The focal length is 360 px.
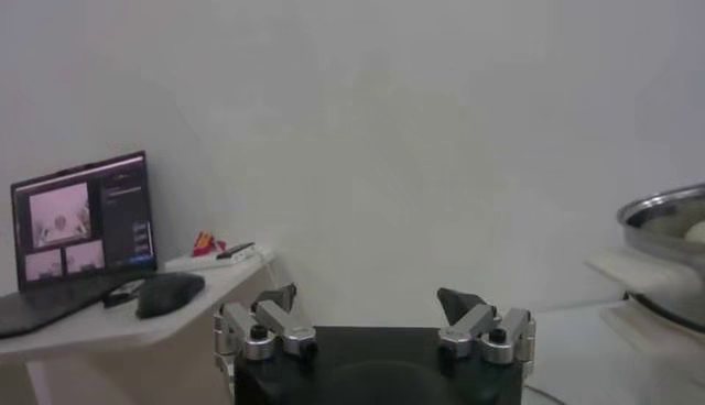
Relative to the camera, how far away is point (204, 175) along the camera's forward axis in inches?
28.83

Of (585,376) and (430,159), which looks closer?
(585,376)

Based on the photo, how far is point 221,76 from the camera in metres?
0.699

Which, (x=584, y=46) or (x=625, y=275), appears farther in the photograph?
(x=584, y=46)

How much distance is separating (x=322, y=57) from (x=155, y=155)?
0.402 meters

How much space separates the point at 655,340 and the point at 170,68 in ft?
2.761

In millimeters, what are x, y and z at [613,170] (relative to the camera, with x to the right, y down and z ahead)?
(429, -56, 594)

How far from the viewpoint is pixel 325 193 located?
2.258ft

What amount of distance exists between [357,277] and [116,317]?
15.41 inches

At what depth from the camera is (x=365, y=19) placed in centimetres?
63.5

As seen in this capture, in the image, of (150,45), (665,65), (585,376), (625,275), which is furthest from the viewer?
(150,45)

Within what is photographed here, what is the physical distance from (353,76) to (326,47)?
72mm

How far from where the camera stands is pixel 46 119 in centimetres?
79.3

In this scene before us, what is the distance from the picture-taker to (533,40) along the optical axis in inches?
23.21

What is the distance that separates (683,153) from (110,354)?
3.869ft

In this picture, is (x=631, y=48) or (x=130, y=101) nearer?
(x=631, y=48)

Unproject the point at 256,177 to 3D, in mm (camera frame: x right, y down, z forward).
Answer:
(-193, -52, 711)

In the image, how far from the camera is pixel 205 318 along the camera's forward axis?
0.758m

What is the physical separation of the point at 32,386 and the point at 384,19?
3.482ft

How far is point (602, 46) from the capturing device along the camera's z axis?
573 millimetres

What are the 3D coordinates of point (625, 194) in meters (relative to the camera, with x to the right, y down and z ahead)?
(0.450, -0.016, 0.596)

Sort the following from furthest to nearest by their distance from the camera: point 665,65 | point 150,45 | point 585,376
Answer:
point 150,45
point 665,65
point 585,376

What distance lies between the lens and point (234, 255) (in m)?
0.631
